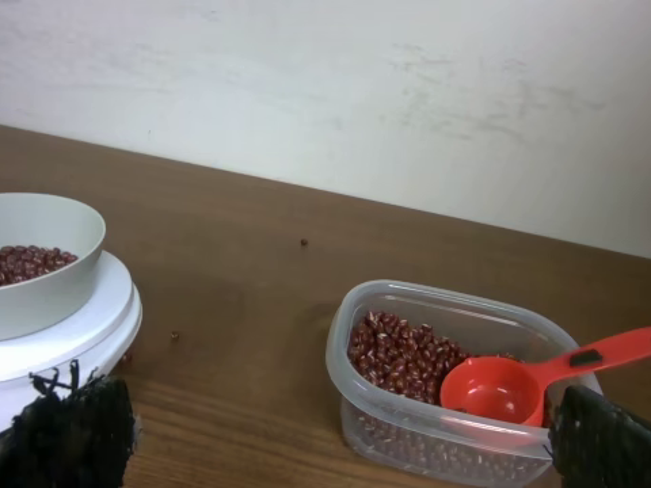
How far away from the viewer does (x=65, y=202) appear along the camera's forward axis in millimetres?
326

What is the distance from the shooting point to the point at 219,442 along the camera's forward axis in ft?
0.879

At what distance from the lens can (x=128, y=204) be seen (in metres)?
0.507

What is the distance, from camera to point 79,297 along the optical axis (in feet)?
0.947

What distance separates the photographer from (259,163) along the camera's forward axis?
634mm

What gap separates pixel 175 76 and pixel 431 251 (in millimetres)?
408

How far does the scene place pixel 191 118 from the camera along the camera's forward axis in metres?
0.620

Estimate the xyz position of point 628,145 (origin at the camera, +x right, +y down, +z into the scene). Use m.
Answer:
(0.384, -0.124, 0.532)

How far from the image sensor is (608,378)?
357mm

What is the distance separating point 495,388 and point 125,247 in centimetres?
35.2

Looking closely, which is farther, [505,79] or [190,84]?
[190,84]

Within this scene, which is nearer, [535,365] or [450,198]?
[535,365]

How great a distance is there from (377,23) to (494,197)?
0.273 meters

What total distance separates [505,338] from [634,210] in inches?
16.03

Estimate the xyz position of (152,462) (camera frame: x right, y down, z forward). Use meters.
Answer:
(-0.097, 0.123, 0.252)

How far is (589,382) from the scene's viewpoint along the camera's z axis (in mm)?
251

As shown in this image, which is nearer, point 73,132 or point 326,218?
point 326,218
